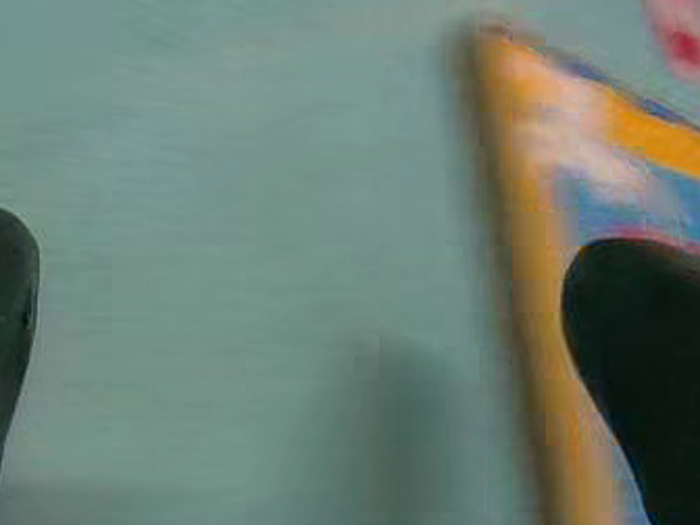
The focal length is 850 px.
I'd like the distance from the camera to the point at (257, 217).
4.7 inches
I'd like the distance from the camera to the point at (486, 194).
6.0 inches
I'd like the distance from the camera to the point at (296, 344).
4.6 inches
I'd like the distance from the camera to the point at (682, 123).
8.0 inches
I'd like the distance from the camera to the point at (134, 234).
4.2 inches
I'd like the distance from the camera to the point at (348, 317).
4.9 inches
